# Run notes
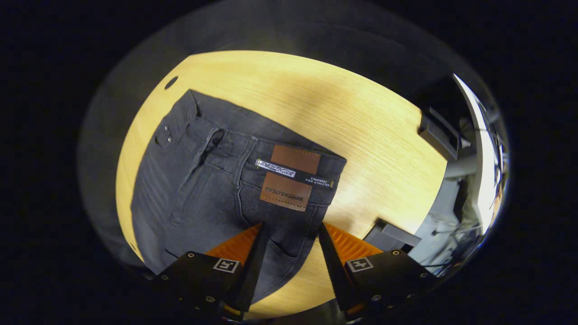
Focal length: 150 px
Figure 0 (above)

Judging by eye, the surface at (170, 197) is 15.9 cm from the camera.
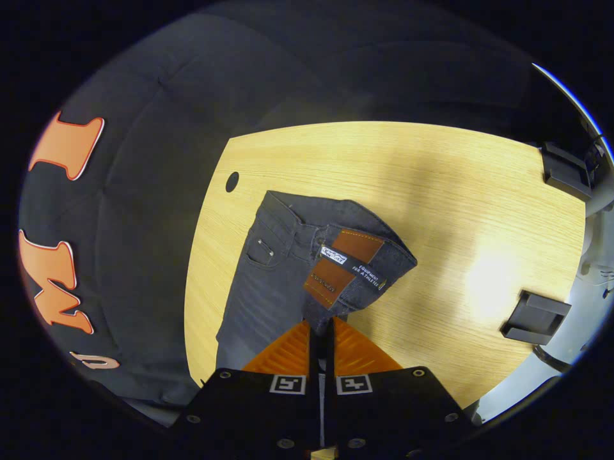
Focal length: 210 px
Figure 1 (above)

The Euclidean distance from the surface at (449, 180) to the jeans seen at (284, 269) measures 24.9 cm.
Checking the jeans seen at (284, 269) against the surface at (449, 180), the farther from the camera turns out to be the jeans seen at (284, 269).
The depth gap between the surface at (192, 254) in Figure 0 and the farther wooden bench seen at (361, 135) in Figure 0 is 8.9 cm.
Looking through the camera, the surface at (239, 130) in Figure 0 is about 16.6 cm away.
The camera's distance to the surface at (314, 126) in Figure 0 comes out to 16.0 cm.
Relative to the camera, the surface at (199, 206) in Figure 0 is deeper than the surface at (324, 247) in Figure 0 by 4.5 cm.
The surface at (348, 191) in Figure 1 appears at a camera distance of 26.0 cm.
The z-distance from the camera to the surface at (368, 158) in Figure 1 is 25.1 cm.
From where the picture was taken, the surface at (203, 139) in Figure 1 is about 47.1 cm away.
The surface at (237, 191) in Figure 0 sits 15.3 cm from the camera.
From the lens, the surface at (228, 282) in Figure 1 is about 38.2 cm away.
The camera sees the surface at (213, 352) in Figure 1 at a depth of 39.5 cm.
